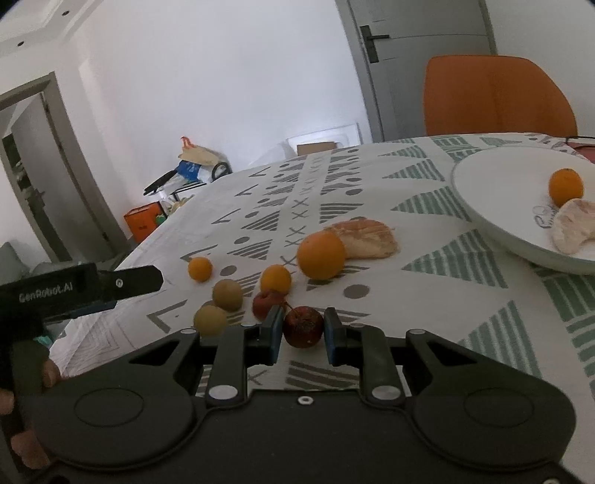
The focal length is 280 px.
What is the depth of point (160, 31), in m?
1.338
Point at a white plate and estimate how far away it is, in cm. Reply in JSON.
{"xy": [501, 185], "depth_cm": 22.7}
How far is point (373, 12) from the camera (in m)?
1.107
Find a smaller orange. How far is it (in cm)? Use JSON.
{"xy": [275, 278], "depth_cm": 21.2}
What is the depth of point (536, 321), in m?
0.124
